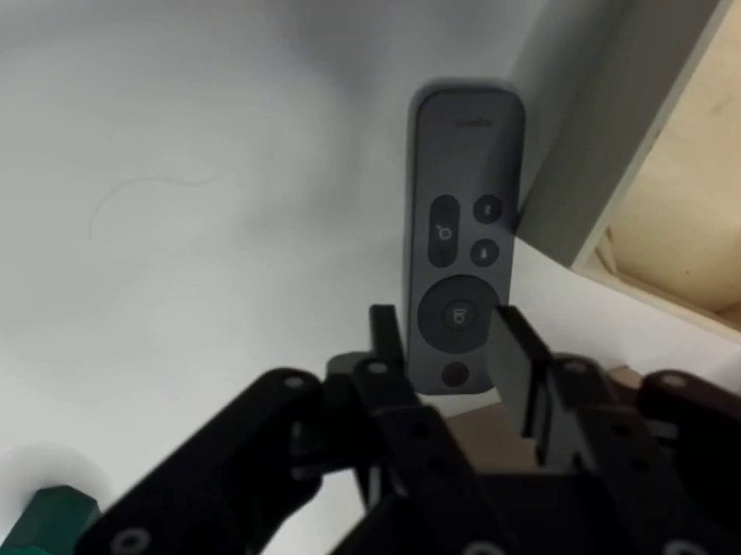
Between the remote control and the tray, the greater distance from the camera belongs to the remote control.
The remote control is roughly 1.9 inches across.
The maximum extent of the remote control is roughly 5.6 inches.
